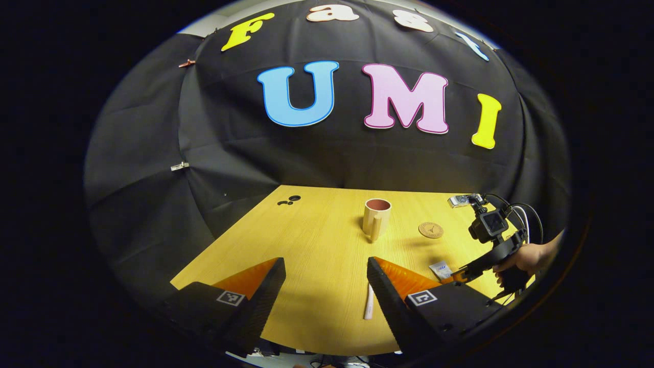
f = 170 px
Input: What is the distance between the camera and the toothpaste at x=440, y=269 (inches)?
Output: I'd say 10.9 inches.
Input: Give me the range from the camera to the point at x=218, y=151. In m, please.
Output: Around 0.643 metres.
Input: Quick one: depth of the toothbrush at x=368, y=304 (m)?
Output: The toothbrush at x=368, y=304 sits about 0.223 metres away.
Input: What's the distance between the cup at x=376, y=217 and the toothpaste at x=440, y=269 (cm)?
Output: Somewhere around 23.4 centimetres.
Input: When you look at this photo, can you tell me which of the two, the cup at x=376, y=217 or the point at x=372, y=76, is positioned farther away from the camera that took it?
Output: That would be the point at x=372, y=76.
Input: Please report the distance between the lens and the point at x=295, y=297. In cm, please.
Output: Estimated at 25.3 centimetres.
